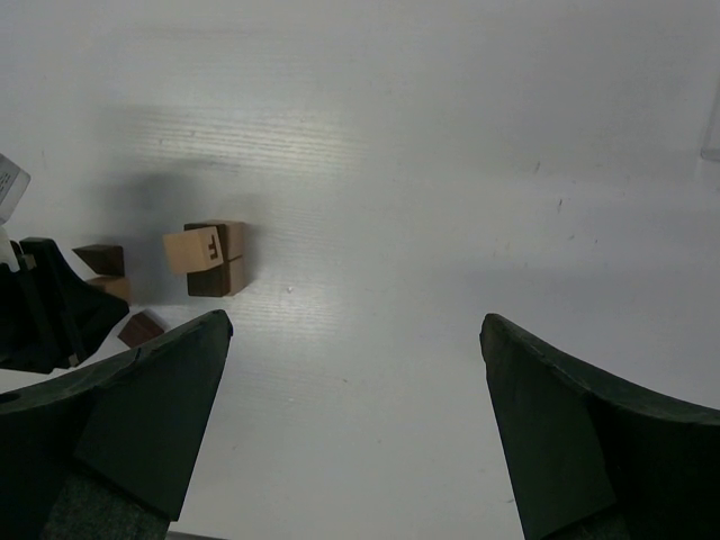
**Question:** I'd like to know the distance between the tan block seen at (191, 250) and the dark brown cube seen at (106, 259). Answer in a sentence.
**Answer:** It's about 13.0 cm.

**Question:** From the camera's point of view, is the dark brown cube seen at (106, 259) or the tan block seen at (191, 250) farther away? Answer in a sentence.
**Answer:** The dark brown cube is farther.

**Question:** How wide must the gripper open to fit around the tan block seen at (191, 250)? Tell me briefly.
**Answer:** Looks like 3.9 cm.

